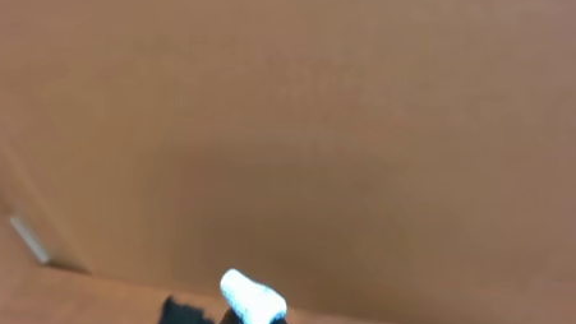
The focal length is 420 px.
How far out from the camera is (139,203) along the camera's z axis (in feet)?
1.788

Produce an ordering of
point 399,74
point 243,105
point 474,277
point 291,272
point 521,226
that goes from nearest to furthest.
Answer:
point 399,74 < point 243,105 < point 521,226 < point 474,277 < point 291,272

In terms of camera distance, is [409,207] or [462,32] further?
[409,207]

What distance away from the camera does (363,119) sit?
15.82 inches

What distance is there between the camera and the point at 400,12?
32.7 centimetres

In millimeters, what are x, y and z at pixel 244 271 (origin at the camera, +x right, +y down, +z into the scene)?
(-66, 166, 621)

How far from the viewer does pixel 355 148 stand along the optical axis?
428mm

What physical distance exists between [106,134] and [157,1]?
186 millimetres

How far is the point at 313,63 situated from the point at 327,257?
0.958ft

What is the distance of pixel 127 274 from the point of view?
2.275 ft

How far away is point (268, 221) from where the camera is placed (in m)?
0.528

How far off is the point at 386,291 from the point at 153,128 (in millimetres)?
396

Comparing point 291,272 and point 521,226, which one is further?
point 291,272

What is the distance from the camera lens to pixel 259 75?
0.381 m

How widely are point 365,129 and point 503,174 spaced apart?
0.147 metres

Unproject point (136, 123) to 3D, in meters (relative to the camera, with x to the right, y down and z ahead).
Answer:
(-0.166, -0.042, 0.443)

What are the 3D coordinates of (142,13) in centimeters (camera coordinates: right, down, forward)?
(-12.5, -12.7, 35.2)

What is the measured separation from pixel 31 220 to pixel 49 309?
163mm

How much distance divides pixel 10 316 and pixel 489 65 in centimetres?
77.2

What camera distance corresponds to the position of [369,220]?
1.637ft

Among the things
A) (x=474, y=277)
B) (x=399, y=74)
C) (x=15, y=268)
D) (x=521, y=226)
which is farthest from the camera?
(x=15, y=268)

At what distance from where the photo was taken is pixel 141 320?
652 mm

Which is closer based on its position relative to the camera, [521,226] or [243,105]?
[243,105]
